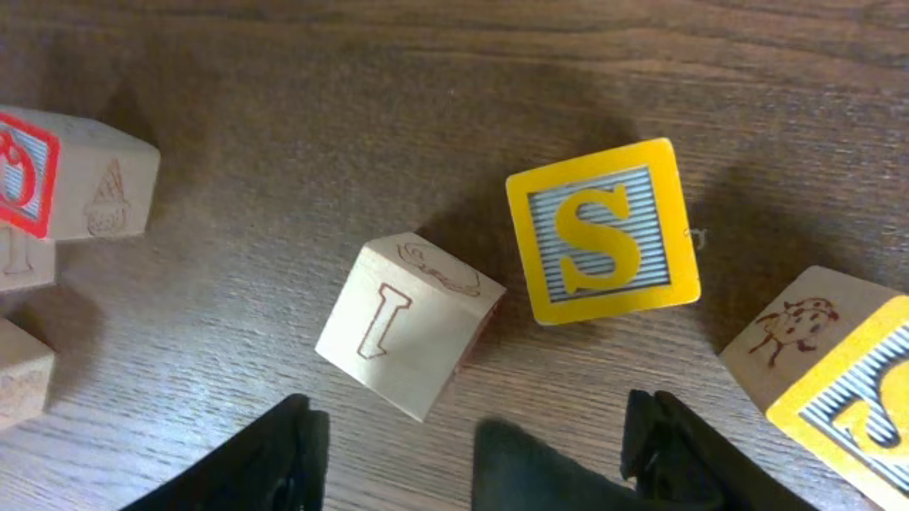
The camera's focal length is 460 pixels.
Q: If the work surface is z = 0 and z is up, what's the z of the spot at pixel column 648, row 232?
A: 1.3 inches.
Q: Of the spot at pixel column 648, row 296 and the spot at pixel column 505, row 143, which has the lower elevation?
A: The spot at pixel column 505, row 143.
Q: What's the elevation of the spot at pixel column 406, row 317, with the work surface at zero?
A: 1.3 inches.
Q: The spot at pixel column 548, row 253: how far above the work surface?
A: 1.2 inches.
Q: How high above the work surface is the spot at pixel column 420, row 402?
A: 1.3 inches.
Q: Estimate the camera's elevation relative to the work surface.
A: 4.8 inches.
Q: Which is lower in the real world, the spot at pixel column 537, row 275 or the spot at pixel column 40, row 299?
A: The spot at pixel column 40, row 299.
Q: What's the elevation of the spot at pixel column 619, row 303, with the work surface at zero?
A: 1.2 inches.
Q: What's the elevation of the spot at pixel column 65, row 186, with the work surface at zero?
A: 1.1 inches.
